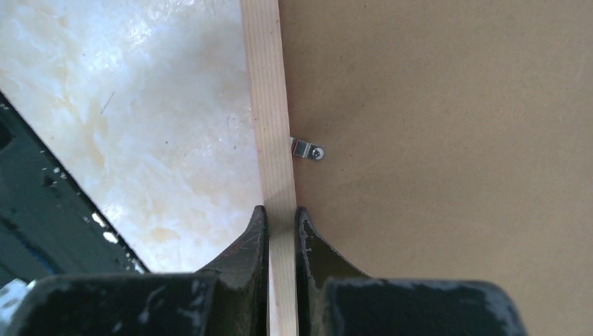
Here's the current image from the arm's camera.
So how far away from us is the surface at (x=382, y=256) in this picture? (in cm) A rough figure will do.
Estimated at 23 cm.

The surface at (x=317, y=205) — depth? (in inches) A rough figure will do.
The camera is 8 in from the surface at (x=317, y=205).

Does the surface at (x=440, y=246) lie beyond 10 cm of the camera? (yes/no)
yes

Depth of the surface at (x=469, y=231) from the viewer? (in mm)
It's about 224 mm away.

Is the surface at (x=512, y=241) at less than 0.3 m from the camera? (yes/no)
yes

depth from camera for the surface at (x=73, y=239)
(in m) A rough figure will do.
About 0.24 m from the camera.

